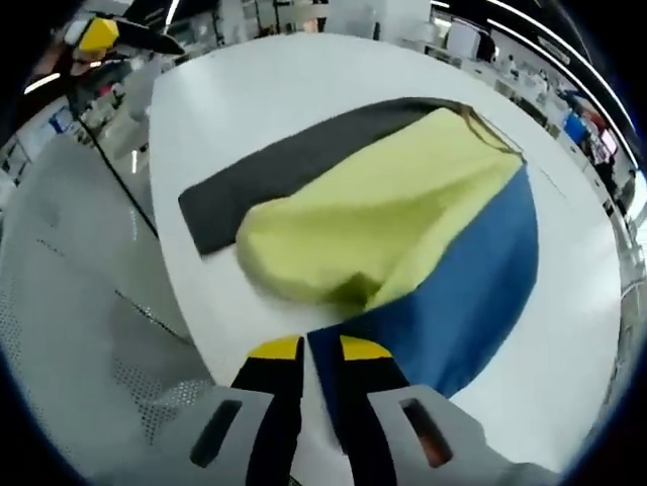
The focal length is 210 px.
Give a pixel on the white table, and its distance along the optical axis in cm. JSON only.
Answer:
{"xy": [243, 91], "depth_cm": 31.4}

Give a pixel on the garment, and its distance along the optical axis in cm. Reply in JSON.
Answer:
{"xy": [404, 243], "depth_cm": 11.7}

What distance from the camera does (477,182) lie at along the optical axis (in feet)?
0.485

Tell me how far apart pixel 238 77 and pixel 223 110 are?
0.732ft

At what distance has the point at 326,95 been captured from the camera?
0.282 metres

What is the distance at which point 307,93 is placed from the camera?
0.288 meters

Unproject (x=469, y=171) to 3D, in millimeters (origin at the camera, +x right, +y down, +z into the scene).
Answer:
(144, -69, 161)

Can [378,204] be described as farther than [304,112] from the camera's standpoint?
No

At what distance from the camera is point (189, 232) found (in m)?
0.160

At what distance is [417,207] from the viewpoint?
0.132 metres

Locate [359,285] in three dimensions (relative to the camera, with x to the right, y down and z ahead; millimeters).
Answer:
(20, 20, 103)

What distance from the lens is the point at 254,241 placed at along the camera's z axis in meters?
0.118

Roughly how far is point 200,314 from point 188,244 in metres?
0.061

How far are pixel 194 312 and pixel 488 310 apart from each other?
0.208m

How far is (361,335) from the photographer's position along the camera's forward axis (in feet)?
0.324

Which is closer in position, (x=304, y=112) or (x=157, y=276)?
(x=157, y=276)

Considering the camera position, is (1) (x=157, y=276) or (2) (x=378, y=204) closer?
(2) (x=378, y=204)

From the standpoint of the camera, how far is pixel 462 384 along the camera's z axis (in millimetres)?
98

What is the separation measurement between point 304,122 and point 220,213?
158 mm
